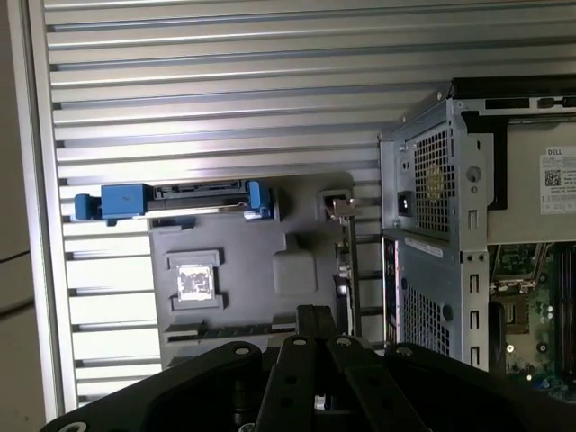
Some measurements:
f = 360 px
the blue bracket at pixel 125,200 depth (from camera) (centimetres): 21.8
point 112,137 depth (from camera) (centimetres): 37.3
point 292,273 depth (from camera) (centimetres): 23.6
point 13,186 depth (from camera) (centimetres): 115.8
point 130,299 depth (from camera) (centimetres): 38.0
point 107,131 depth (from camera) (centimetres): 37.2
